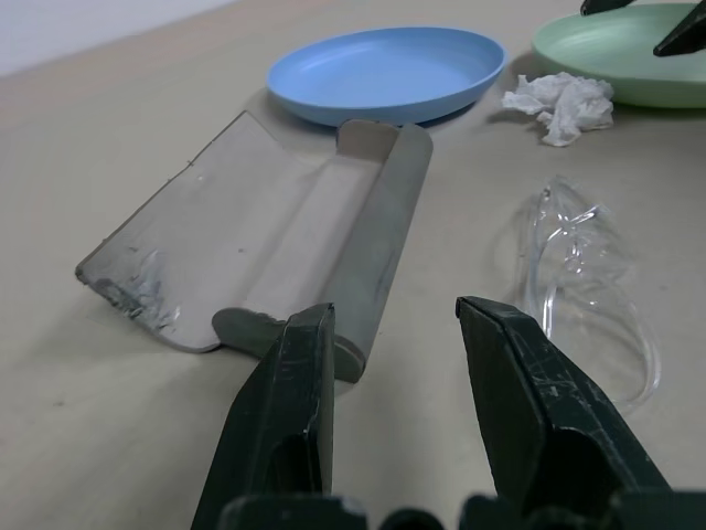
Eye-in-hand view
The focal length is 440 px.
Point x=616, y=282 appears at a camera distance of 17.7 cm.
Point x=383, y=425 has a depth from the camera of 14.0 cm.
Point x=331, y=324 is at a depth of 10.3 cm.
